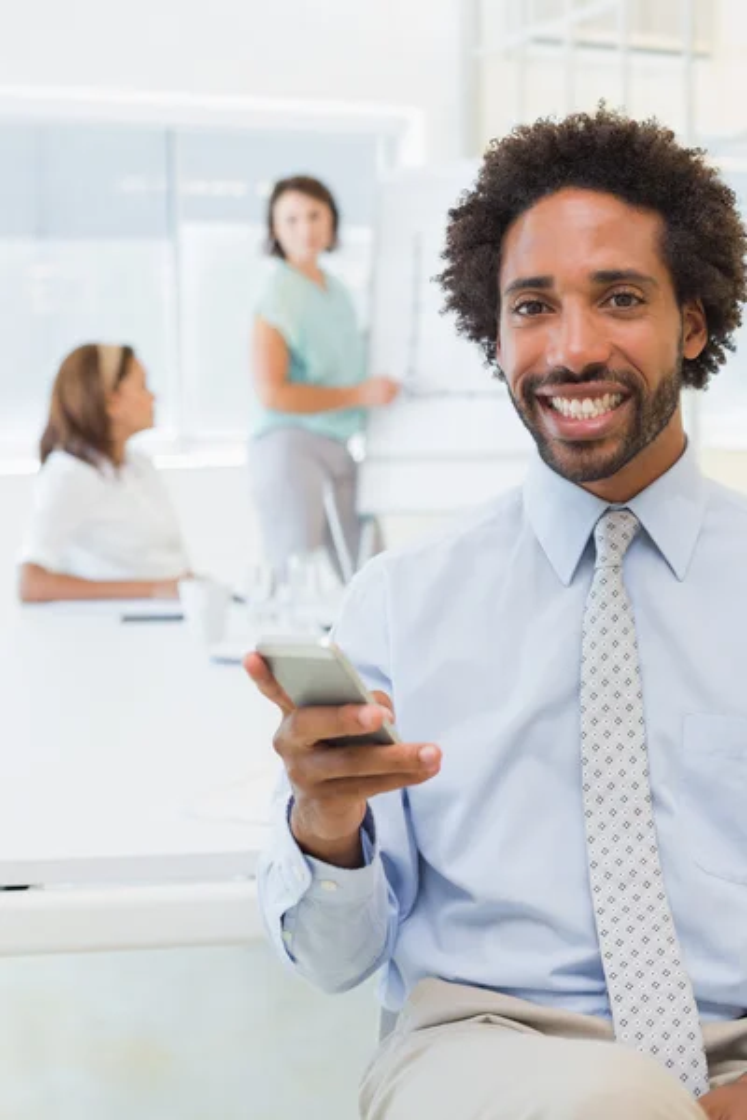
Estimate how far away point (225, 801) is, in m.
1.375
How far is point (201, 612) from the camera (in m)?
2.283
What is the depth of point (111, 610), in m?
2.984
